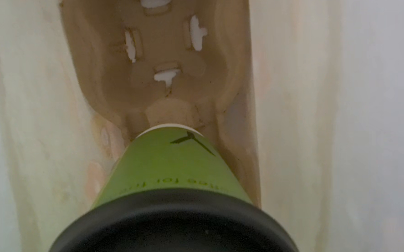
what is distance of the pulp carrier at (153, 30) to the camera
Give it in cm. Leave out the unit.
20.8
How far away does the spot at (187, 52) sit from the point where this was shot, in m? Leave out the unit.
0.208
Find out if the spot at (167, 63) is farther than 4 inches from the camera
Yes.
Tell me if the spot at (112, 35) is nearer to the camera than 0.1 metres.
No.
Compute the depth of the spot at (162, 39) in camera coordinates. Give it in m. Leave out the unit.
0.209
